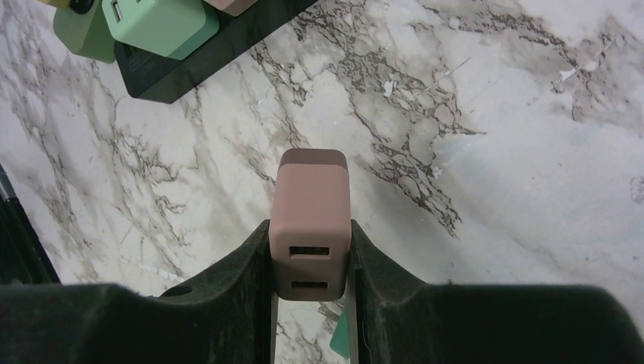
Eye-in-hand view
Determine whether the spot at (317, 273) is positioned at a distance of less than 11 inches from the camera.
yep
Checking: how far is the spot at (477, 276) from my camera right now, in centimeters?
It's about 18.1 centimeters away.
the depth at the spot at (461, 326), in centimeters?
Maybe 3.5 centimeters.
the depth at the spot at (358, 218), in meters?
The spot at (358, 218) sits about 0.207 meters away.
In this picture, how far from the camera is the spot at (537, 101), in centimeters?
Roughly 16.1 centimeters from the viewpoint.
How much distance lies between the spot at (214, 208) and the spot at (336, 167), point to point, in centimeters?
Roughly 16.2 centimeters.
